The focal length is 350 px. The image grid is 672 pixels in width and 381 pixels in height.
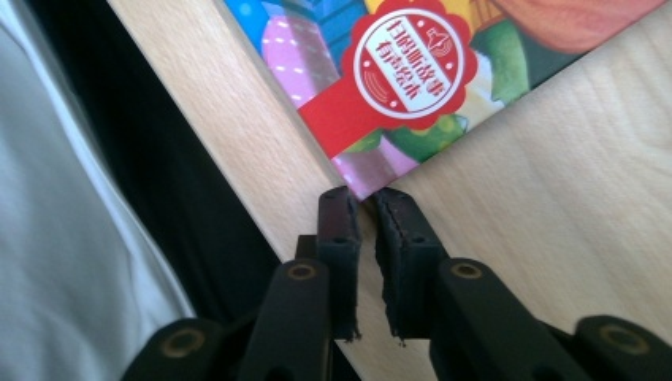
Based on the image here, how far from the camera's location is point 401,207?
0.278 ft

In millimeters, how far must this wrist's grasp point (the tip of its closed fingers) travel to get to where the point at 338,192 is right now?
24

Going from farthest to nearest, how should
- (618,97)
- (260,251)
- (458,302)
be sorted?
(260,251), (618,97), (458,302)

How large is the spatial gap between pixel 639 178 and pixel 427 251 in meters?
0.079

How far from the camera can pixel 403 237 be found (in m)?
0.073

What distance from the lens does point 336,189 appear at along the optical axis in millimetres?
104

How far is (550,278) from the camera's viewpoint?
10.7 cm

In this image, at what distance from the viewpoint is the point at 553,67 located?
0.270 feet

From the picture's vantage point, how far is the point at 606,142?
102 mm

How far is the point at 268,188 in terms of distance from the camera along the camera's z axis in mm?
116

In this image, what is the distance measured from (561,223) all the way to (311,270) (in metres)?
0.084

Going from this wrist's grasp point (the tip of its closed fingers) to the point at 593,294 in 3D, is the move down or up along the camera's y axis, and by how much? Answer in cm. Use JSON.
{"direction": "down", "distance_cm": 2.6}

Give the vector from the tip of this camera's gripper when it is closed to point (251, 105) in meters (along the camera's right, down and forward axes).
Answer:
(-0.037, -0.035, 0.002)

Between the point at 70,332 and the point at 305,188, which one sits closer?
the point at 305,188

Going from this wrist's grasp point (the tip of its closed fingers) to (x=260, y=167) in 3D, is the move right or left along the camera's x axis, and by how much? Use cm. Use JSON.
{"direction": "left", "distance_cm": 3.4}

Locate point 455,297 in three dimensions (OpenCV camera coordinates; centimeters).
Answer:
(2.1, 1.9, 6.0)

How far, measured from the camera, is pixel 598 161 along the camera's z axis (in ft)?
0.336

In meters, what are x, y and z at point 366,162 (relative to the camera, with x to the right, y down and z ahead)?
(0.008, -0.007, 0.091)

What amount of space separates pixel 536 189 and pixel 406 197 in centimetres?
4.3

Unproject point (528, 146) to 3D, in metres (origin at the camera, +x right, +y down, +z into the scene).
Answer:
(0.059, -0.013, 0.104)

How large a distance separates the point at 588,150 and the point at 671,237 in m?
0.035

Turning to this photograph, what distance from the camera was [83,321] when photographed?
0.504ft

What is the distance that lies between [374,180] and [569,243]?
0.217 feet

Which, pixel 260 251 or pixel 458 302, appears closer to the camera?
pixel 458 302

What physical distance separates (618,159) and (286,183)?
0.334ft

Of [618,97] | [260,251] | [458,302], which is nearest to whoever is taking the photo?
[458,302]
